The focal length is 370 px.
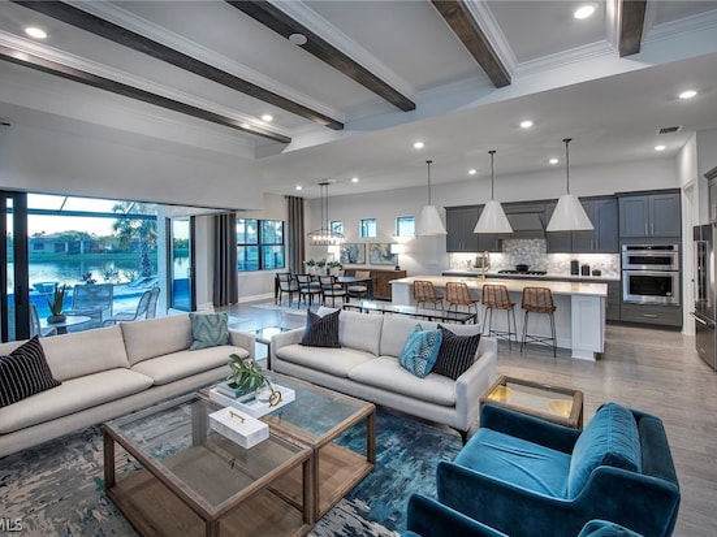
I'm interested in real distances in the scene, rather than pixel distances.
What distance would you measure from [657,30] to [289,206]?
9311 mm

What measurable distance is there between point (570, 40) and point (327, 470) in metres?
4.03

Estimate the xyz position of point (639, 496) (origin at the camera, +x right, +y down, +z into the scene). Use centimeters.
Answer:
(95, 77, 128)

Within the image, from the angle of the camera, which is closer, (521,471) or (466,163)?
(521,471)

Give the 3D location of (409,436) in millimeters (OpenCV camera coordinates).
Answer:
(405, 1346, 3011)

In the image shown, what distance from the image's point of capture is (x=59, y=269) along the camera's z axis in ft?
20.0

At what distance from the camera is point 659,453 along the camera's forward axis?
1.51 meters

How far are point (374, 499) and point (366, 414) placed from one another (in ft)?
1.65

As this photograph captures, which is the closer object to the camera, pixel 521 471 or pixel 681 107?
pixel 521 471

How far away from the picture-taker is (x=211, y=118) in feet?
15.4

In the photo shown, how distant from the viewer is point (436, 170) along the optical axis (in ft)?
25.0

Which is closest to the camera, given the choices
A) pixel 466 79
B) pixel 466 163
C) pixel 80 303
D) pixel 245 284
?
pixel 466 79

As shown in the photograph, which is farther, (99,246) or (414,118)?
(99,246)

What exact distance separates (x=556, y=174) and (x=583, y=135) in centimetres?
279

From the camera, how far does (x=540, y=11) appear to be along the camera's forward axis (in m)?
2.91

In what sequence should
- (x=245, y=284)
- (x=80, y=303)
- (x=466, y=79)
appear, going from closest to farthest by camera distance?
(x=466, y=79) → (x=80, y=303) → (x=245, y=284)

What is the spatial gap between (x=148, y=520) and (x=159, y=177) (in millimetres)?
4746

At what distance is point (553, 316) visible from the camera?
557cm

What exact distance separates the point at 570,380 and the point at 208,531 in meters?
4.04

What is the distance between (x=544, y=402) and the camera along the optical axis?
261 centimetres

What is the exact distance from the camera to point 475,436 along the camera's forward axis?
2179 millimetres

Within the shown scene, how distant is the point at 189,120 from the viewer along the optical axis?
16.7 feet

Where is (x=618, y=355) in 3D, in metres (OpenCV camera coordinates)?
(3.58, 1.20, 5.22)
